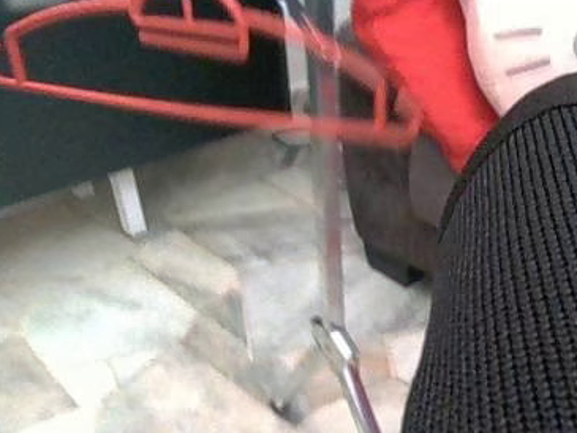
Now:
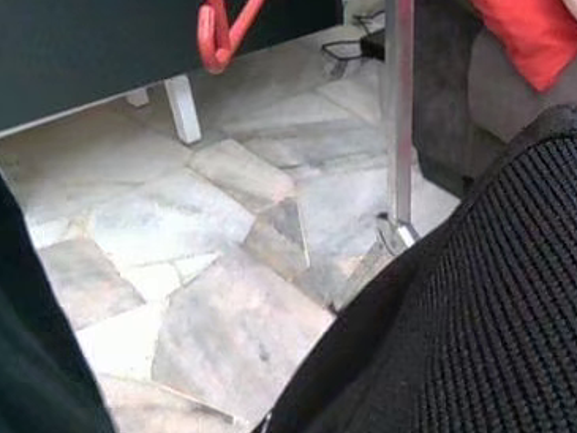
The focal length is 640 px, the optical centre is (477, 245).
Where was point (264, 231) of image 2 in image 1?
[207, 326]
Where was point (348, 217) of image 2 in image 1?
[293, 309]
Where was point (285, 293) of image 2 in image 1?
[225, 391]
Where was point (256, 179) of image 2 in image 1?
[201, 271]
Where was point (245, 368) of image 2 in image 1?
out of view
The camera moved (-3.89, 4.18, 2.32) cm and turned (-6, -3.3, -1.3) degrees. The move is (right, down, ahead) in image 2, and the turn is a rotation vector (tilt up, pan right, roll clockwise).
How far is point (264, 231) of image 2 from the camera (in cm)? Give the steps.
Same point in image 1: (207, 326)
Lens distortion: small
Without the rotation = (207, 326) rotated by (6, 3.3, 1.3) degrees = (250, 252)
Parallax in y = 252 - 231 = 21 px
Pixels from centre = 252 - 245 = 7 px
Depth = (focal length · move down - pixels from centre · move ahead) / parallax = (640 · 4.18 - 7 · 2.32) / 21 = (2675.2 - 16.24) / 21 = 2658.96 / 21 = 126.6 cm
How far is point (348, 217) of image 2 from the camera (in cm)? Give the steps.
Same point in image 1: (293, 309)
Lens distortion: small
Without the rotation = (293, 309) rotated by (6, 3.3, 1.3) degrees = (332, 238)
Parallax in y = 238 - 217 = 21 px
Pixels from centre = 238 - 245 = -7 px
Depth = (focal length · move down - pixels from centre · move ahead) / parallax = (640 · 4.18 - (-7) · 2.32) / 21 = (2675.2 - (-16.24)) / 21 = 2691.44 / 21 = 128.2 cm
